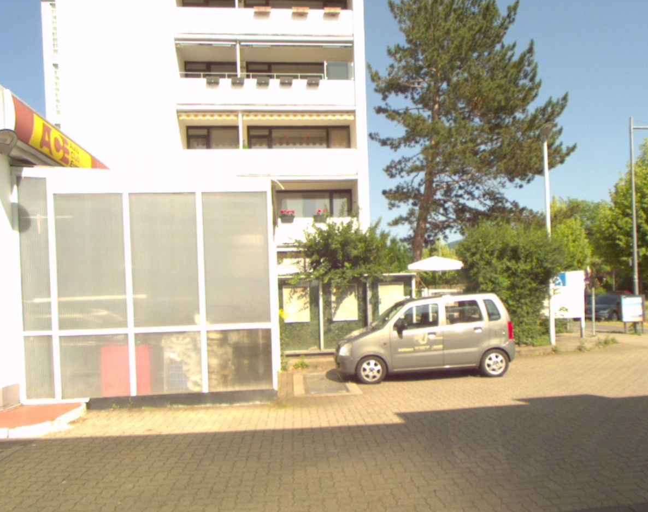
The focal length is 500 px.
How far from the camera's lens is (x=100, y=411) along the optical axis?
706 cm

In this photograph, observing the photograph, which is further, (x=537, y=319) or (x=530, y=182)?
(x=530, y=182)

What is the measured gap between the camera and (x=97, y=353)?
7.18 m

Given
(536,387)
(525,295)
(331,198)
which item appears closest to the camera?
(536,387)

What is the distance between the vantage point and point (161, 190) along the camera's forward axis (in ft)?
24.3

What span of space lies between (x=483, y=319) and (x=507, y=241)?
3.30 m

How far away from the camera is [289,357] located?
1167cm

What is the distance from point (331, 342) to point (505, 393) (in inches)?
191

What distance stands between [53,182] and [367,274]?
7.10m

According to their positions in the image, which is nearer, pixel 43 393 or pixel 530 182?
pixel 43 393

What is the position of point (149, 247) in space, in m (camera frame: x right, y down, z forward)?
(-2.53, -0.09, 7.38)

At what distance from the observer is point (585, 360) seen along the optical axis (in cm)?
1099

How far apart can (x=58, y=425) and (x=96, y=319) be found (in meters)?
1.54

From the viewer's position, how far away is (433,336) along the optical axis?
9139 millimetres

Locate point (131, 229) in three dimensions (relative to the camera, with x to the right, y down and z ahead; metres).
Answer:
(-2.78, -0.36, 7.39)

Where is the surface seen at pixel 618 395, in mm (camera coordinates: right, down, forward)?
(4600, 2172, 7409)

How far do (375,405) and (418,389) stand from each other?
5.27 feet

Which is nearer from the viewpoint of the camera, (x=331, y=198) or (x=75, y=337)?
(x=75, y=337)

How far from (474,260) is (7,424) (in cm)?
978

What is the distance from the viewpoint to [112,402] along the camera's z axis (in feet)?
23.7

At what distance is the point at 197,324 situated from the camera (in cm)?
727

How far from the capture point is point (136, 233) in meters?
7.41

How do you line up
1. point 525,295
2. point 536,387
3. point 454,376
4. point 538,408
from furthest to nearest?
1. point 525,295
2. point 454,376
3. point 536,387
4. point 538,408
